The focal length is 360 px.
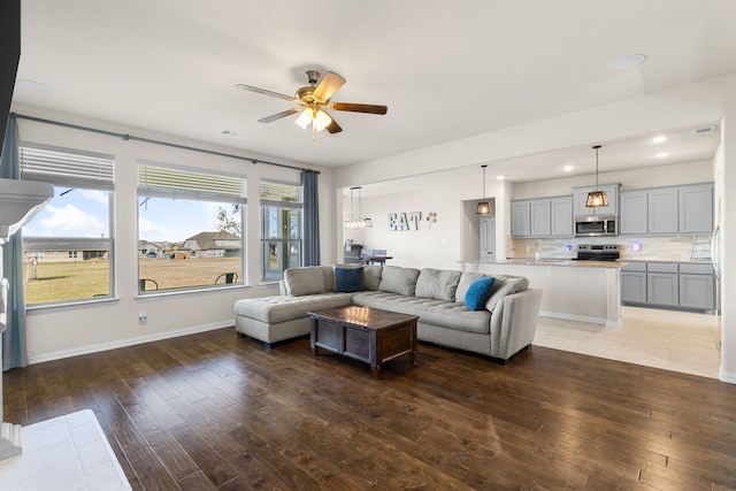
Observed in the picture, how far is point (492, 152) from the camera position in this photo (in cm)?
477

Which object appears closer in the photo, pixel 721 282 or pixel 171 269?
pixel 721 282

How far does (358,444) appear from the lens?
2.34m

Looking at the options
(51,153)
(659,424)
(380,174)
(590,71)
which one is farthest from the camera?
(380,174)

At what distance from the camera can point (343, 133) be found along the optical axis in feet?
16.0

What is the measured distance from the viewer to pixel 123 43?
8.77 ft

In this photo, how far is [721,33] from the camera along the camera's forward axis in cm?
260

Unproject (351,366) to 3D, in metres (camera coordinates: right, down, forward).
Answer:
(-0.17, 1.24, 3.75)

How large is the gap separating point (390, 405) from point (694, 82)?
13.1 feet

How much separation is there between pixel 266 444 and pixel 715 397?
3550 mm

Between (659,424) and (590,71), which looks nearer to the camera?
(659,424)

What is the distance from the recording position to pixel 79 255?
4250mm

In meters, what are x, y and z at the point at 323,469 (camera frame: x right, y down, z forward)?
(-0.25, 1.29, 2.09)

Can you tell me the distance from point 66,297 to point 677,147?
8.51 m

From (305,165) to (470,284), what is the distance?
3.71 m

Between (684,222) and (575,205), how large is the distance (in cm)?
175

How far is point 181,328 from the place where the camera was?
4.97 metres

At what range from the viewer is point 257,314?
4508 millimetres

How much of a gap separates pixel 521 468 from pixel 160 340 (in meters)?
4.41

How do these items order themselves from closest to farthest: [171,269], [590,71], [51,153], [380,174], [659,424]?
[659,424] < [590,71] < [51,153] < [171,269] < [380,174]

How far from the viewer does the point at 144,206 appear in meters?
4.77

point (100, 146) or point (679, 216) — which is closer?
point (100, 146)

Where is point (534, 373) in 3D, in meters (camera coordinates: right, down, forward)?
(1.61, 1.24, 3.53)
